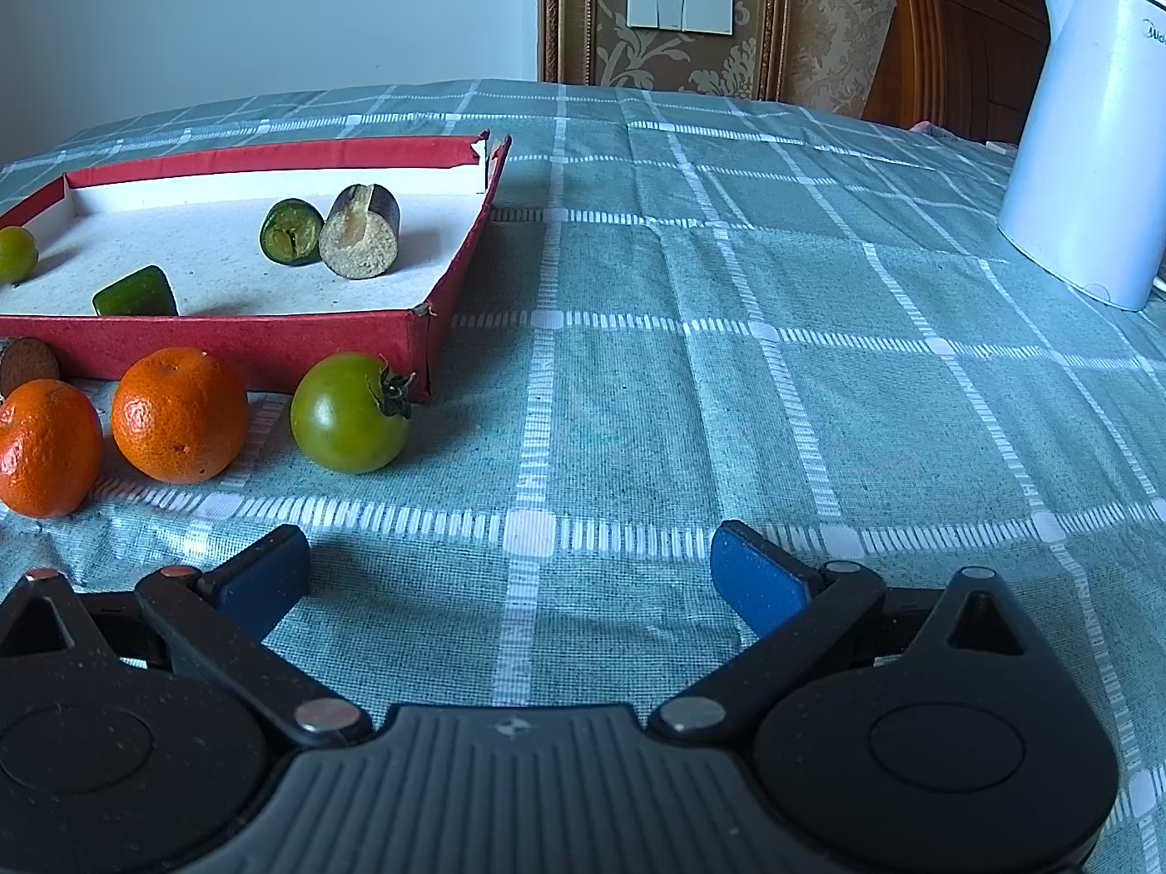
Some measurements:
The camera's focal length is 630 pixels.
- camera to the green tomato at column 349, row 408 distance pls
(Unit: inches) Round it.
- 6 inches or so.
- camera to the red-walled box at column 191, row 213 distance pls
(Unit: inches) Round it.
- 13 inches or so.
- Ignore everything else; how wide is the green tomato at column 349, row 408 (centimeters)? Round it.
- About 3 centimeters across.
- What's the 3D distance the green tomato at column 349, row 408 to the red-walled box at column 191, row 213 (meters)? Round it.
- They're about 0.26 meters apart.
